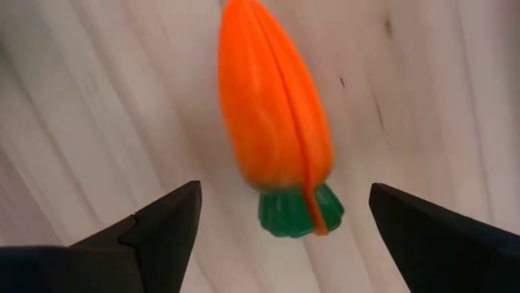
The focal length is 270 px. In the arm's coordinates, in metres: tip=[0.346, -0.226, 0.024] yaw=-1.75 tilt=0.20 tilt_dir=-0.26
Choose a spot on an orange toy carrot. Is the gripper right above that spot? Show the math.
Orange toy carrot: pixel (273, 114)
Where the gripper would land: (283, 194)
Offset right in the image ≈ -0.006 m
Offset up in the image ≈ 0.032 m
Image right, in the arm's axes = (cos(yaw), sin(yaw)) = (cos(-1.75), sin(-1.75)) = (-0.178, -0.984)
Image up, in the arm's axes = (-sin(yaw), cos(yaw)) = (0.984, -0.178)
Move = offset right × image right + offset up × image up = -0.006 × (-0.178, -0.984) + 0.032 × (0.984, -0.178) = (0.033, 0.000) m
New position = tip + move = (0.346, -0.226) + (0.033, 0.000) = (0.379, -0.226) m
Length of the move = √(0.033² + 0.000²) = 0.033 m
Lined up (within 0.02 m)? 0.033 ≥ 0.02, so no
